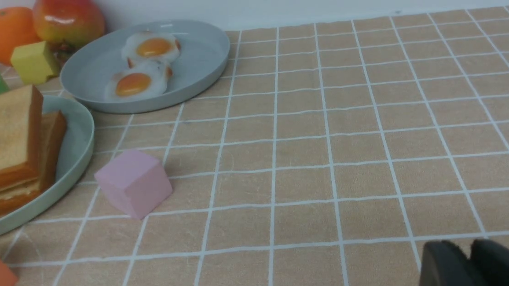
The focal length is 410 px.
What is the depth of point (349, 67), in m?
0.45
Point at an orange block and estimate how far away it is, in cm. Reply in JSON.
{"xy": [5, 279], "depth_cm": 27.3}
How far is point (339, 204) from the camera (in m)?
0.31
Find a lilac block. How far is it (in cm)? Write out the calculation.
Pixel: (133, 181)
Edge pixels: (110, 202), (161, 163)
Apparent size = sqrt((161 - 110)**2 + (202 - 163)**2) = 64 px
Real size ~ 5.1 cm
Depth = focal length * real size / apparent size = 410 * 5.1 / 64 = 32.7 cm
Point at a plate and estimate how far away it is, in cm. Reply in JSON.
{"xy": [96, 62], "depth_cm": 49.0}
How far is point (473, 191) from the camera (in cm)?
30.5
